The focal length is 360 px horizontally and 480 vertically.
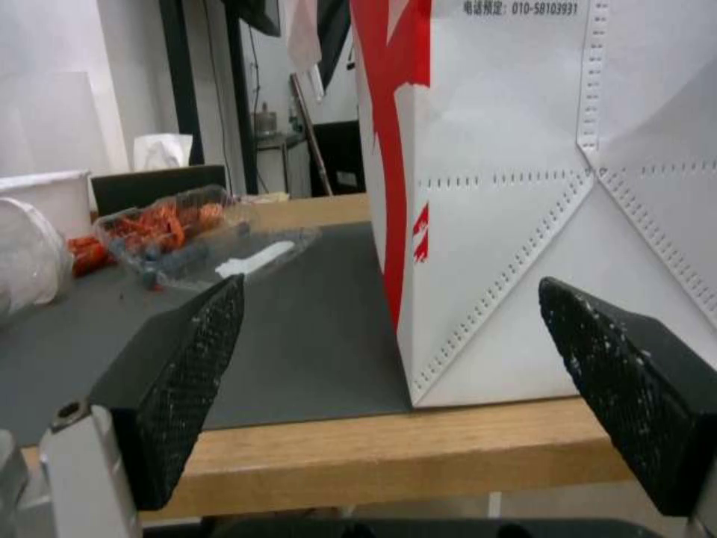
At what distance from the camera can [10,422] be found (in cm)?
23.6

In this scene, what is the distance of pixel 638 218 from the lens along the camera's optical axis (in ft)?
0.573

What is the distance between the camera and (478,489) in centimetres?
16.8

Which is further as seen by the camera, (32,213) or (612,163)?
(32,213)

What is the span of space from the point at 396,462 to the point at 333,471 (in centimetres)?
3.1

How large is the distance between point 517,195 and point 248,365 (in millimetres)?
196

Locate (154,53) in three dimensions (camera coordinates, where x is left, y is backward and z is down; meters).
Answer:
(0.525, -0.919, -0.413)

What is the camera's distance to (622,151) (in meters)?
0.169

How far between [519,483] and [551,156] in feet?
0.382

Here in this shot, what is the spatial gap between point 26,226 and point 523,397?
47.6 centimetres

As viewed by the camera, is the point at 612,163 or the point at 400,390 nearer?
the point at 612,163

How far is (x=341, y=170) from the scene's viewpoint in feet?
9.004

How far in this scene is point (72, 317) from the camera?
14.69 inches

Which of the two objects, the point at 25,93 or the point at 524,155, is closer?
the point at 524,155

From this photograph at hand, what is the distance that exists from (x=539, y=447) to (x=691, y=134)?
132 mm

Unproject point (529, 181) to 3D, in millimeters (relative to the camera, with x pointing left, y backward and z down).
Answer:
(-81, -171, -30)

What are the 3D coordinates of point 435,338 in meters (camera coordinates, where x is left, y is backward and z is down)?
(-0.040, -0.185, 0.028)

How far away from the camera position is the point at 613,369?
8.7cm

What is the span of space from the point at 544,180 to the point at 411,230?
0.065 meters

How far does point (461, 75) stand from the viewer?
161 mm

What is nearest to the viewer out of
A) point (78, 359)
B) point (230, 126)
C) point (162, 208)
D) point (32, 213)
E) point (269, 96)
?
point (78, 359)

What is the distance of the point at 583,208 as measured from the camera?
174 millimetres

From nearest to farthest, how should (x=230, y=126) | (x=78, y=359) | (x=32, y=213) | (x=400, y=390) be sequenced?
(x=400, y=390) → (x=78, y=359) → (x=32, y=213) → (x=230, y=126)
